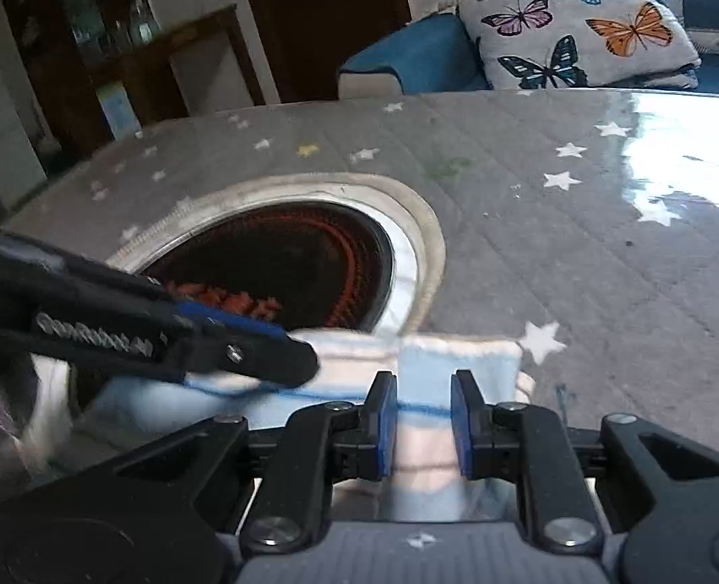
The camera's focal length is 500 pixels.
Is the spot at pixel (398, 50) nearer to the point the photo was taken from than the bench at pixel (659, 281)? Answer: no
How far back from the lens is the spot at pixel (314, 141)? Answer: approximately 49.3 cm
Measure the straight-line distance from the bench at pixel (659, 281) to the spot at pixel (398, 50). Answer: approximately 125.9 cm
